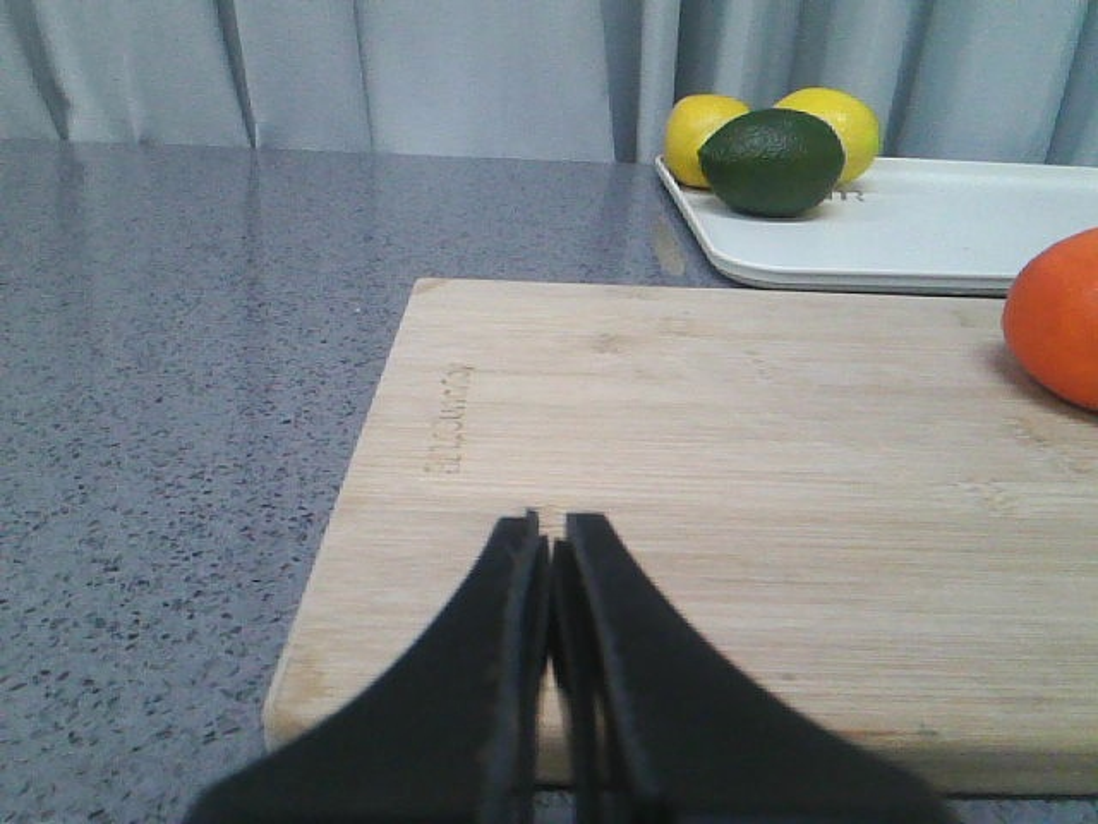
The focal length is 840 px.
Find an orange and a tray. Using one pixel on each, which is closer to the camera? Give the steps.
Orange: pixel (1050, 309), depth ≈ 28.4 cm
Tray: pixel (920, 227), depth ≈ 52.6 cm
Depths: 28.4 < 52.6
Answer: orange
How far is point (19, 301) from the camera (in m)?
0.37
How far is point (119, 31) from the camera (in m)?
0.60
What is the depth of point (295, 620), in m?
0.18
